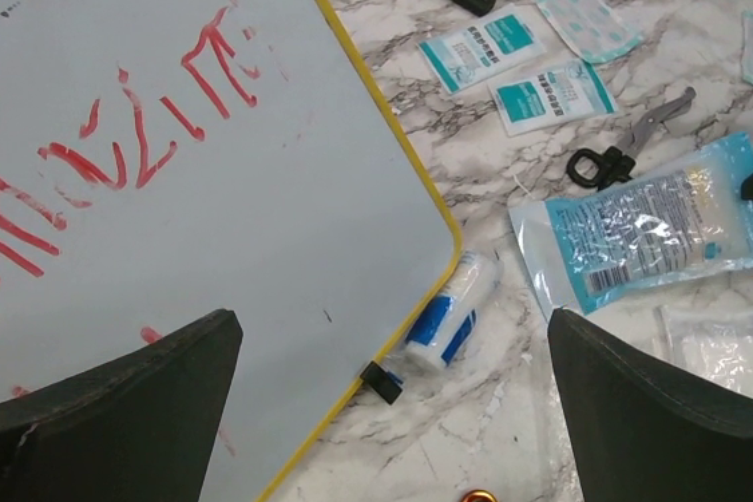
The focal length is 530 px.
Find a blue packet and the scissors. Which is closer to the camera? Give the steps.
Blue packet: pixel (673, 225), depth ≈ 37.6 cm
Scissors: pixel (614, 165), depth ≈ 42.0 cm
Comparison: 37.6 < 42.0
Answer: blue packet
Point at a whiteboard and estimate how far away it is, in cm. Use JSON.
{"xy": [197, 149], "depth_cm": 22.9}
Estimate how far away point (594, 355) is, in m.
0.113
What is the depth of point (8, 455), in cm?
6.6
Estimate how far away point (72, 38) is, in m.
0.190
